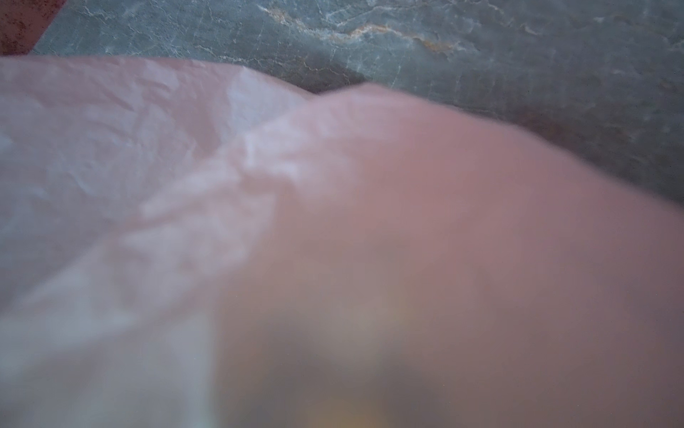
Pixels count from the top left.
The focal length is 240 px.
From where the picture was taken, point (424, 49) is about 19.0 cm away.
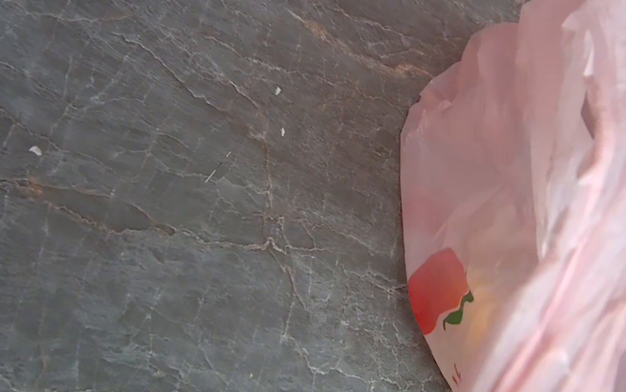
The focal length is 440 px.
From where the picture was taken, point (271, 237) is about 28.2 cm away.
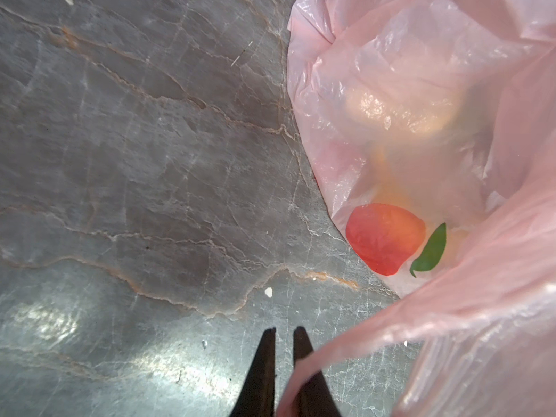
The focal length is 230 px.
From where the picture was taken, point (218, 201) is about 15.2 cm away.
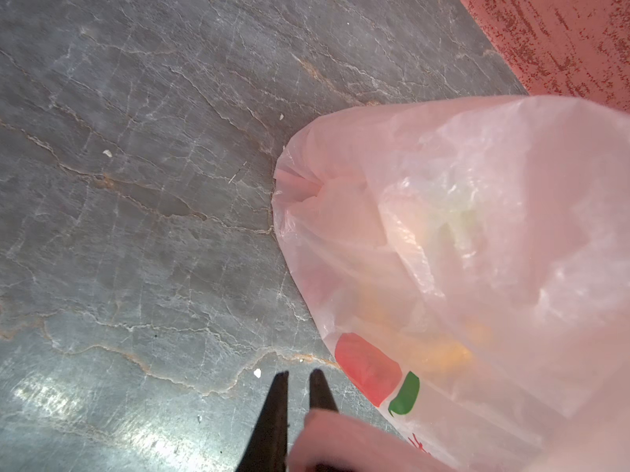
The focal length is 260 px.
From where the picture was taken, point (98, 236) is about 17.3 cm away.
